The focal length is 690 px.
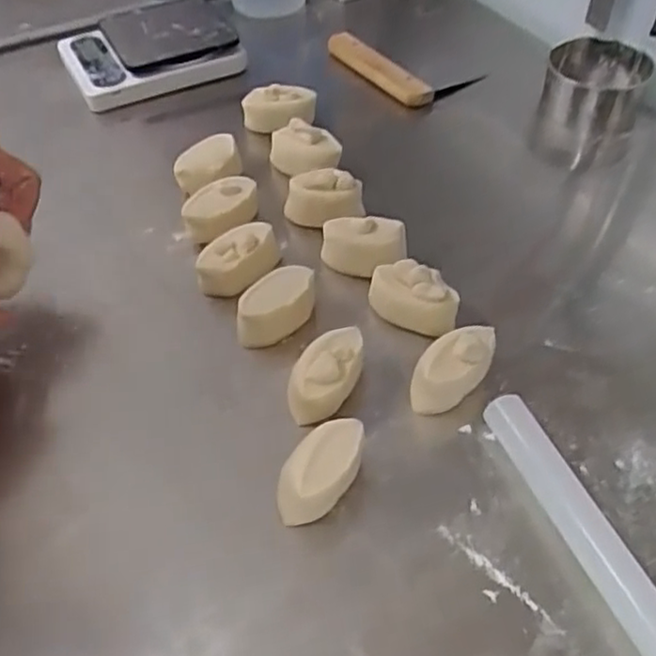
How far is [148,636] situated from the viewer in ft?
1.210

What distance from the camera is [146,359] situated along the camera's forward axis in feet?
1.692

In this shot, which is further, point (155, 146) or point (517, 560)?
point (155, 146)

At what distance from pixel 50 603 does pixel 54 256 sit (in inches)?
11.73

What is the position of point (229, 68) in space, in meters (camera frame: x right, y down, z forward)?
(-0.103, -0.273, 0.724)

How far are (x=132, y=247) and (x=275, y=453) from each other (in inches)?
9.48

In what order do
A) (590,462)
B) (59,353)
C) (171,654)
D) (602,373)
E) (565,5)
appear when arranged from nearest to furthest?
1. (171,654)
2. (590,462)
3. (602,373)
4. (59,353)
5. (565,5)

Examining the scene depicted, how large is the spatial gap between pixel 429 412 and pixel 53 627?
25.3 centimetres

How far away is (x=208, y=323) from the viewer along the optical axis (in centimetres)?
52.0

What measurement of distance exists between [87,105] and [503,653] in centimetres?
62.0

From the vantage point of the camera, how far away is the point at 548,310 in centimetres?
50.4

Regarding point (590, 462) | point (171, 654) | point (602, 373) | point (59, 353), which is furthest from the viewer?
point (59, 353)

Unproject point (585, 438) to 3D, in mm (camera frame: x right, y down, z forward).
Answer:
(165, 71, 439)

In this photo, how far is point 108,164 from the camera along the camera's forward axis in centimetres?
61.9

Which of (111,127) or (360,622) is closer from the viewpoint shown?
(360,622)

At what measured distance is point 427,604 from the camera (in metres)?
0.373

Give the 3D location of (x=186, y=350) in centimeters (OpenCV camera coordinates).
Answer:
(-10.5, 1.6, 51.0)

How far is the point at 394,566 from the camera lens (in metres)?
0.388

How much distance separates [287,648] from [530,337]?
0.267 metres

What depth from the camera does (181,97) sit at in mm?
720

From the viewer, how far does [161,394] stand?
484 mm

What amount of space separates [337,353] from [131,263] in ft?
0.730

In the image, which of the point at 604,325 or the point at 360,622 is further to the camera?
the point at 604,325
